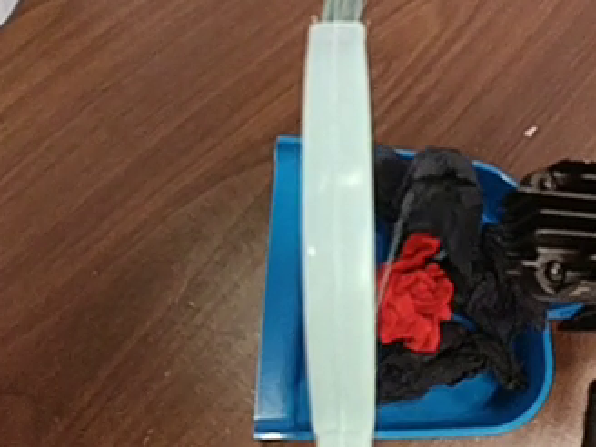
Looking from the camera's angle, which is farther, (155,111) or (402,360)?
(155,111)

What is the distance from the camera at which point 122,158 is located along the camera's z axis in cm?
32.0

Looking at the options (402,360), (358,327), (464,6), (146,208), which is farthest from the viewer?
(464,6)

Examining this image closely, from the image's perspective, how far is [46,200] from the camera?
0.311 metres

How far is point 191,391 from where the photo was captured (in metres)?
0.277

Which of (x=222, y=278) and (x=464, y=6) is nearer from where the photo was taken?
(x=222, y=278)

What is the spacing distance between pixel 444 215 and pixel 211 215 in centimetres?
13.0

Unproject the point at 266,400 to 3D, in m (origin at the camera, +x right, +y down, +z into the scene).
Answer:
(-0.012, 0.065, 0.219)

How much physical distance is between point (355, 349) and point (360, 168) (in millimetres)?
25

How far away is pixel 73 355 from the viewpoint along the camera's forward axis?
28.2cm

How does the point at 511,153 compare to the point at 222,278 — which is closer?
the point at 222,278

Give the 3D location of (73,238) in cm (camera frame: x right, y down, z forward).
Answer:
(-11.6, 0.9, 30.4)

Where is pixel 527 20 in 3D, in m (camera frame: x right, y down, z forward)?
(0.147, -0.130, 0.359)

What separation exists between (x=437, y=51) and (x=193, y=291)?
0.648 ft

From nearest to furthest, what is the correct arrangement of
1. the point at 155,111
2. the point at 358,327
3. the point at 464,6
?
the point at 358,327
the point at 155,111
the point at 464,6

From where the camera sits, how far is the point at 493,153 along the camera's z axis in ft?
1.062

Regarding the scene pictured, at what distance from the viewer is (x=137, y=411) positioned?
0.895 ft

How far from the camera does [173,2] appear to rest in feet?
1.183

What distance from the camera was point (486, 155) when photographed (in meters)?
0.323

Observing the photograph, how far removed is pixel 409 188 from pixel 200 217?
0.413 ft

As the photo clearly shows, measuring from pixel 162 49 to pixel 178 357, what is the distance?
0.179m

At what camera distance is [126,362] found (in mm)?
281

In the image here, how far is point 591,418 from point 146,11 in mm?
335
